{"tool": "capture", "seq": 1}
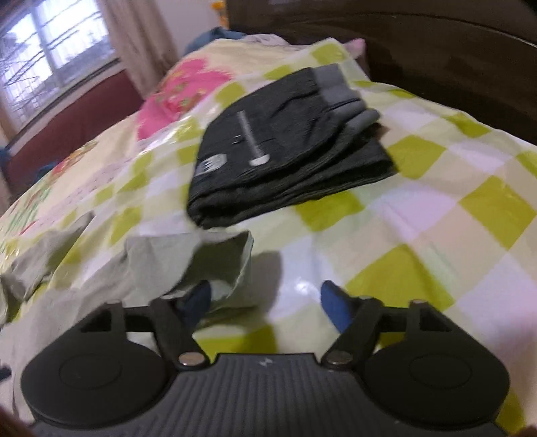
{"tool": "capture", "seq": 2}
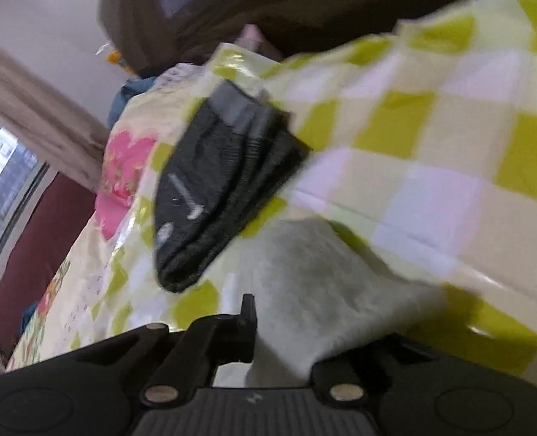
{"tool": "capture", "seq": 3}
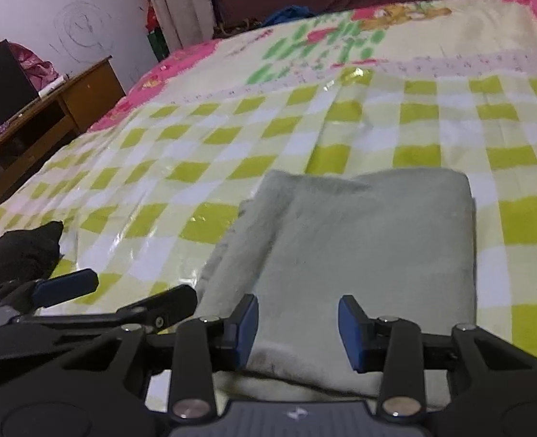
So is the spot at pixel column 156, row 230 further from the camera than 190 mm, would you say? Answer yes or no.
yes
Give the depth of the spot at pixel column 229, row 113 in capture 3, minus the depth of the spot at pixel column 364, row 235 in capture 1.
480 mm
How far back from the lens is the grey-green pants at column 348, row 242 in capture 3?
around 278 mm
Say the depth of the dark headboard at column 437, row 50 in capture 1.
around 253 mm
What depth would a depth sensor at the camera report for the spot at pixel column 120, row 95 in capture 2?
around 962 mm
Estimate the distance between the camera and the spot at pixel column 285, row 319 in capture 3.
around 238 mm
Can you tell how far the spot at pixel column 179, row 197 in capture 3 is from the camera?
around 448 mm
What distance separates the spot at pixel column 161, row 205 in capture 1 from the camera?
around 287 mm
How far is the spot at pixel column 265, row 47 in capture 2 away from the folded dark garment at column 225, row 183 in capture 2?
around 351 mm
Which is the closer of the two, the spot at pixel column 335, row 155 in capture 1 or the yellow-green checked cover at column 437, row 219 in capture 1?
the yellow-green checked cover at column 437, row 219 in capture 1
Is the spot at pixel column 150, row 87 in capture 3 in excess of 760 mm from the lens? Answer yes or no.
yes
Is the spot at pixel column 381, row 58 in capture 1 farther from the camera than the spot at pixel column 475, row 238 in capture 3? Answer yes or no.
yes
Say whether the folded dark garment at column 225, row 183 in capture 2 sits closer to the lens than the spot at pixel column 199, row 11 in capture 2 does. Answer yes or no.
yes
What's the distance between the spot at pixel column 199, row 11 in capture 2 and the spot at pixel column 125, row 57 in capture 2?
around 784 mm
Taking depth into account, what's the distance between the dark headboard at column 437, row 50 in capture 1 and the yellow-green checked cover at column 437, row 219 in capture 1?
around 333 mm
